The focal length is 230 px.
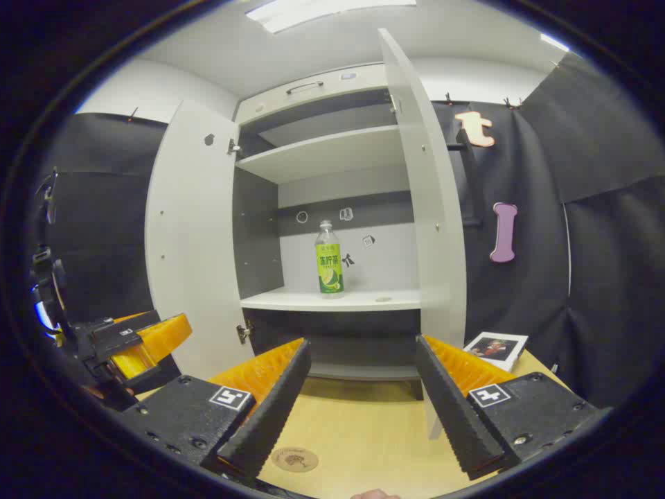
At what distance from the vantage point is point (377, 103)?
48.4 centimetres

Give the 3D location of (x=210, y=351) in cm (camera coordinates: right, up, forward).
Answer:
(-29.6, -26.6, 41.5)

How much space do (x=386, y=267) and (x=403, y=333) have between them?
0.294 meters

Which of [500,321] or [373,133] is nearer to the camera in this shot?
[373,133]

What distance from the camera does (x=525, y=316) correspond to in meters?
0.671

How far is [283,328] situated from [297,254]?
31.4 centimetres

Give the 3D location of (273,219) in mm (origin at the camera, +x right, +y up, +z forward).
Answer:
(-208, 120, 756)

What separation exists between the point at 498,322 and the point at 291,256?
36.95 inches

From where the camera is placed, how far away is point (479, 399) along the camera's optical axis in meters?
0.051

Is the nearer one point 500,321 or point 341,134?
point 341,134

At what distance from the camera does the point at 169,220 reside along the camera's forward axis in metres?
0.359

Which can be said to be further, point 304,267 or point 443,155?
point 304,267

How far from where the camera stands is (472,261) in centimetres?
77.5

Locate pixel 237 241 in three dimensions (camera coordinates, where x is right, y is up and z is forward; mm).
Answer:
(-263, 26, 570)

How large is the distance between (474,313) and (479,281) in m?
0.166

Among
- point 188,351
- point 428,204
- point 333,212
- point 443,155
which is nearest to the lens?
point 443,155

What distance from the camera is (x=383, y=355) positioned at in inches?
23.63

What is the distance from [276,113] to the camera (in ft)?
1.677

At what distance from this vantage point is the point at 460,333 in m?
0.160

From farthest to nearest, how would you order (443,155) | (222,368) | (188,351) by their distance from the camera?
1. (222,368)
2. (188,351)
3. (443,155)

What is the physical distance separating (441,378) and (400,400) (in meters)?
0.566

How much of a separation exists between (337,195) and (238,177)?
1.060ft

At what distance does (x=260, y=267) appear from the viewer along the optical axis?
664mm
